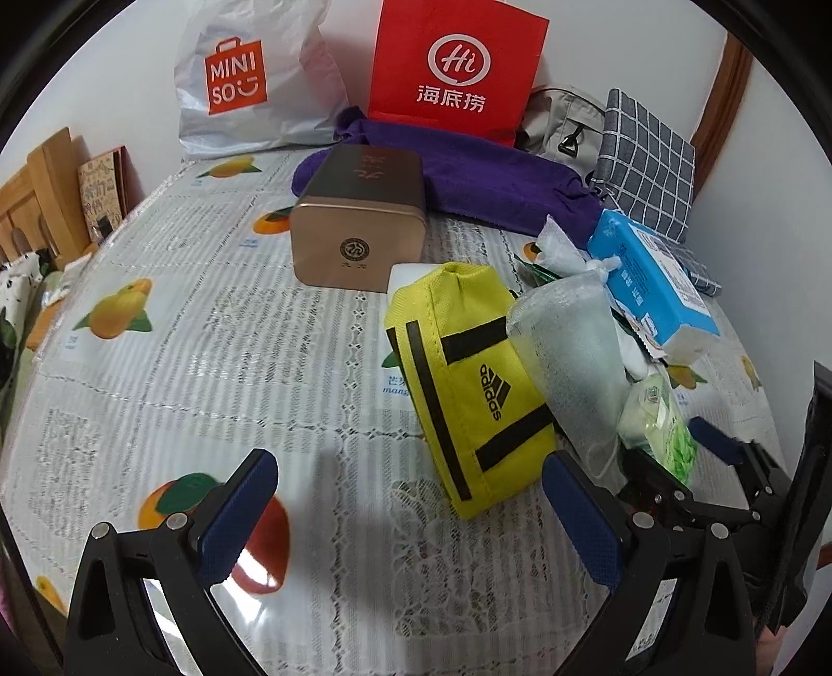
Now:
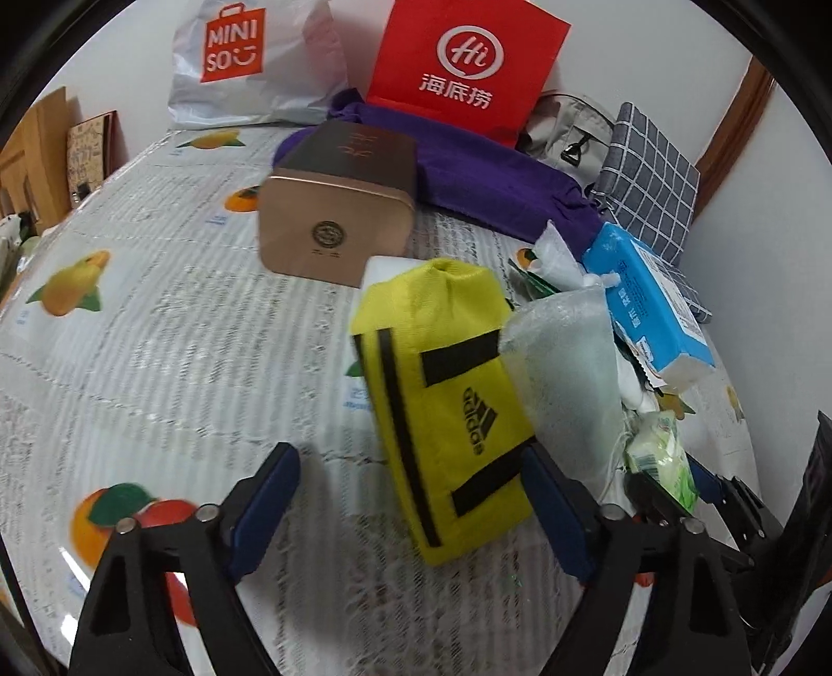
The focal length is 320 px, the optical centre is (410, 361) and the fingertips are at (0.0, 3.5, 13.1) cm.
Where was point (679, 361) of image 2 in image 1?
[681, 332]
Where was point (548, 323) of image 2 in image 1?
[546, 307]
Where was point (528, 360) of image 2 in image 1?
[532, 339]
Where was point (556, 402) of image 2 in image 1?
[561, 375]
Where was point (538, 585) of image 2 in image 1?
[562, 541]
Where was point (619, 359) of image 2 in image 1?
[621, 334]
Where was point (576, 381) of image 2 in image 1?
[578, 356]
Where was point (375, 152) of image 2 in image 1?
[385, 172]
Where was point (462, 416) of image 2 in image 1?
[480, 388]
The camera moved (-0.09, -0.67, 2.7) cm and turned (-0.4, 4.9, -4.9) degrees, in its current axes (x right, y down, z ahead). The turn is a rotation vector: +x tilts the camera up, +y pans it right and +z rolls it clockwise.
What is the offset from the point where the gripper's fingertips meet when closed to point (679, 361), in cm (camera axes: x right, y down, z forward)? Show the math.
Same point in image 1: (681, 332)
Lens distortion: too large to triangulate
Depth by eye ~ 17.6 cm
Right of the camera ~ 20.0 cm
Down from the camera ~ 0.0 cm
Offset = (right, down, depth) - fingertips = (20.0, 0.0, 17.6) - (0.0, 3.5, 13.1) = (20.0, -3.5, 4.5) cm
Between the fingers? no
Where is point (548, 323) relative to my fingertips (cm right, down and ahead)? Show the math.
Same point in image 1: (546, 307)
Lens distortion: too large to triangulate
Depth by eye ~ 12.9 cm
Right of the camera ~ 6.0 cm
Down from the camera ~ -1.6 cm
Offset = (right, down, depth) - fingertips = (6.0, -1.6, 12.9) - (0.0, 3.5, 13.1) = (6.0, -5.1, -0.2) cm
Between the fingers? no
